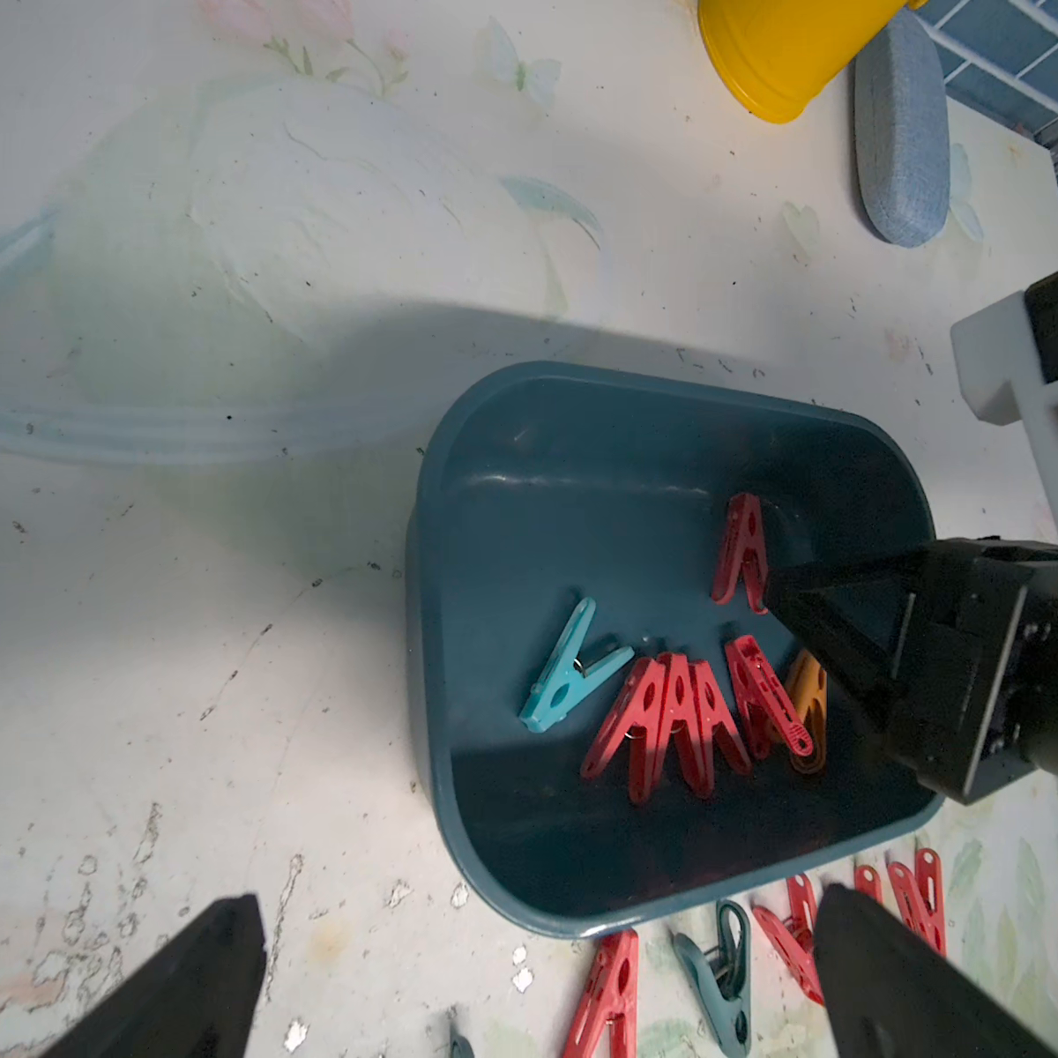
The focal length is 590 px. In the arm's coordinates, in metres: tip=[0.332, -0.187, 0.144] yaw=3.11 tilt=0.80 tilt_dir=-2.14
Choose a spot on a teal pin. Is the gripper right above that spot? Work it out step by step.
Teal pin: pixel (570, 668)
Going straight down, the gripper lands at: (364, 779)
Offset right in the image ~ 0.076 m
Offset up in the image ~ 0.036 m
Image right, in the arm's axes = (cos(yaw), sin(yaw)) = (cos(3.11), sin(3.11)) = (-1.000, 0.032)
Image up, in the arm's axes = (-sin(yaw), cos(yaw)) = (-0.032, -1.000)
Move = offset right * image right + offset up * image up = 0.076 * (-1.000, 0.032) + 0.036 * (-0.032, -1.000) = (-0.077, -0.034) m
Target = tip + move = (0.332, -0.187) + (-0.077, -0.034) = (0.255, -0.221) m
Length of the move = sqrt((-0.077)**2 + (-0.034)**2) = 0.084 m
Lined up (within 0.02 m)? 0.084 >= 0.02, so no
